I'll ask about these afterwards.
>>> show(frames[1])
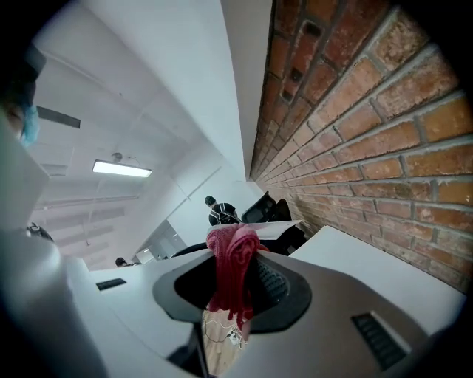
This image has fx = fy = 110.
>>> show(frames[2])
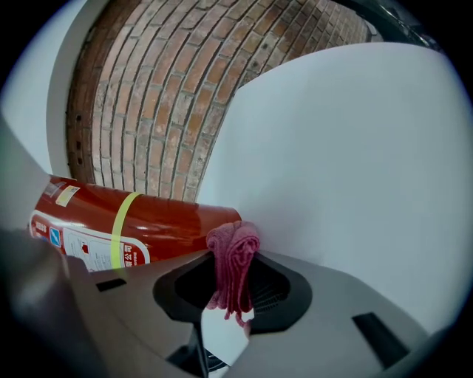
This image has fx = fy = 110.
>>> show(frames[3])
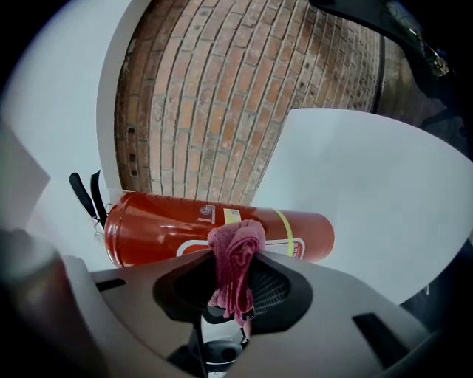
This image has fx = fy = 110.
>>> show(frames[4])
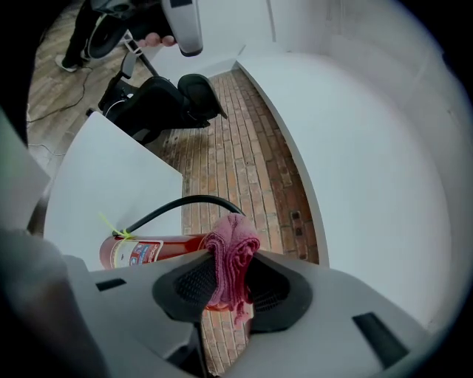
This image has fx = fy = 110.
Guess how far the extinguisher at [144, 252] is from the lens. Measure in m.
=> Roughly 0.15 m from the viewpoint.
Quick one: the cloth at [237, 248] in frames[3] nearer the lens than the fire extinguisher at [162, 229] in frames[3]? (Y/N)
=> Y.
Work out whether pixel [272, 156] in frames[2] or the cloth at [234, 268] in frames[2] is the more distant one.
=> Pixel [272, 156] in frames[2] is further.
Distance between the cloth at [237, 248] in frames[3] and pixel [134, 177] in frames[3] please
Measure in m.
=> That's roughly 0.62 m.
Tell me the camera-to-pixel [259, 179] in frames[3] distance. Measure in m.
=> About 0.55 m.
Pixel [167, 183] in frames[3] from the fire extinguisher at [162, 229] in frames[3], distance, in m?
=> 0.46 m
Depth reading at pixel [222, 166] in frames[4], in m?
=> That's 0.68 m.
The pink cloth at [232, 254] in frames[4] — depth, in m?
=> 0.09 m from the camera.
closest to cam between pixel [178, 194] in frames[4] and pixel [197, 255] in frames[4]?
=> Pixel [197, 255] in frames[4], by the look of it.
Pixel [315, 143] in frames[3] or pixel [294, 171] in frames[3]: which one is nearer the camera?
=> Pixel [315, 143] in frames[3] is the nearer one.
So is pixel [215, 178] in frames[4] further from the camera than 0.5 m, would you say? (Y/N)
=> Y.
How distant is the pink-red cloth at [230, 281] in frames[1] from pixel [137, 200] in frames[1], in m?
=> 4.28 m or so.
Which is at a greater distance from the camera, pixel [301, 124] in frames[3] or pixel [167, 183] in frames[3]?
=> Pixel [167, 183] in frames[3] sits farther back.
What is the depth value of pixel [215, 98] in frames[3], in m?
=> Approximately 0.33 m.
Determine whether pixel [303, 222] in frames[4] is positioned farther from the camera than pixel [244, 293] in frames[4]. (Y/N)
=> Y.
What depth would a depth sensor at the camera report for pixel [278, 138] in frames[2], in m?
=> That's 0.12 m.
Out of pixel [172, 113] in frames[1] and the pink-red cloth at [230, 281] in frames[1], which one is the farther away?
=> Pixel [172, 113] in frames[1] is deeper.
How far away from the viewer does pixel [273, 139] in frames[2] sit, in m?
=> Maybe 0.13 m.
